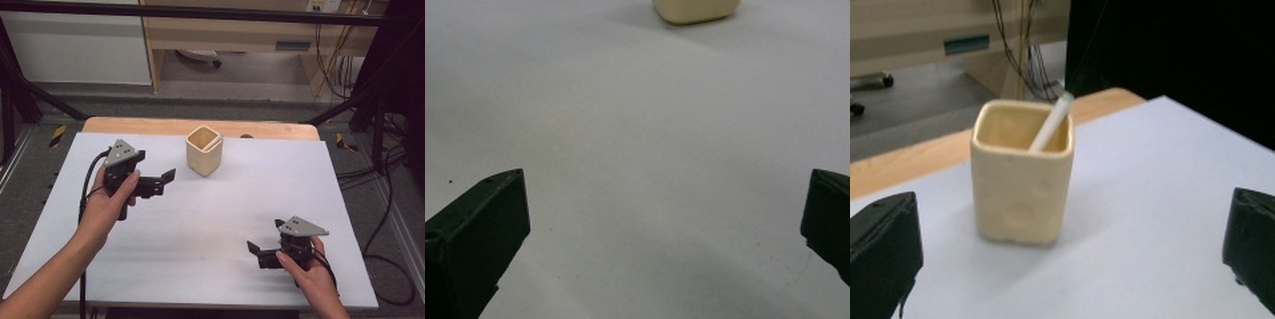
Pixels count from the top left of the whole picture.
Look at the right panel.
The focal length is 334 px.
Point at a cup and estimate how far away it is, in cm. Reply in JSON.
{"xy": [1021, 174], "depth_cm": 25.8}
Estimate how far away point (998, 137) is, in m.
0.321
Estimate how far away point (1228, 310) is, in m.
0.285
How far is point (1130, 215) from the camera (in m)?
0.366
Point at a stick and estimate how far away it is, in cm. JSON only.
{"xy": [1053, 121], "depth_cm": 29.8}
